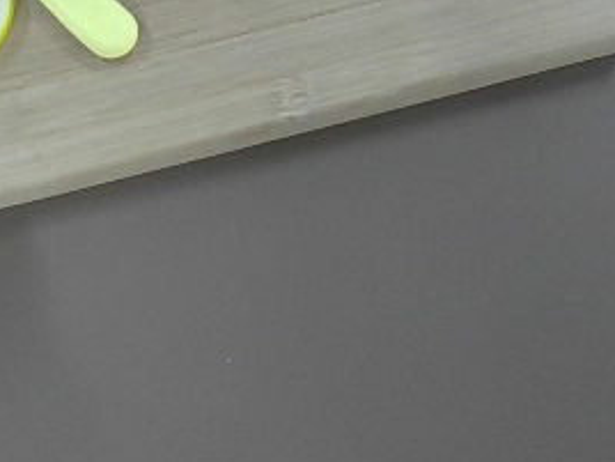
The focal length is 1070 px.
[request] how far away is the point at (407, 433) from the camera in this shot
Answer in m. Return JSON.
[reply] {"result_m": 0.415}
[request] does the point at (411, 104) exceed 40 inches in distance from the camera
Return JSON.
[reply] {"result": false}
